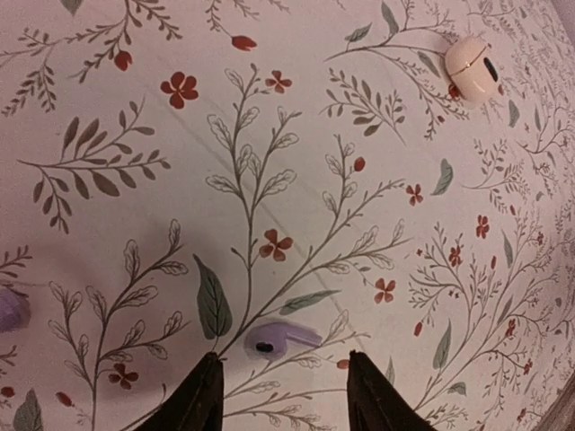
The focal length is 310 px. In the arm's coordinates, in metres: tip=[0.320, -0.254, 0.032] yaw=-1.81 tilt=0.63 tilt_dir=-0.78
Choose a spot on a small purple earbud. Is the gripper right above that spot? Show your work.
Small purple earbud: at (266, 340)
Where the gripper would land: (260, 338)
Offset right in the picture: about 0.002 m
Offset up in the picture: about -0.001 m
Picture right, in the arm's axes = (cos(yaw), sin(yaw)) = (cos(-1.81), sin(-1.81)) = (-0.237, -0.972)
Picture up, in the arm's axes = (-sin(yaw), cos(yaw)) = (0.972, -0.237)
Move = offset right * picture right + offset up * picture up = 0.002 * (-0.237, -0.972) + (-0.001) * (0.972, -0.237) = (-0.001, -0.002) m
Target = tip + move = (0.320, -0.254) + (-0.001, -0.002) = (0.319, -0.256) m
Distance to move = sqrt((-0.001)^2 + (-0.002)^2) = 0.002 m
Lined up (within 0.02 m)? 0.002 < 0.02, so yes
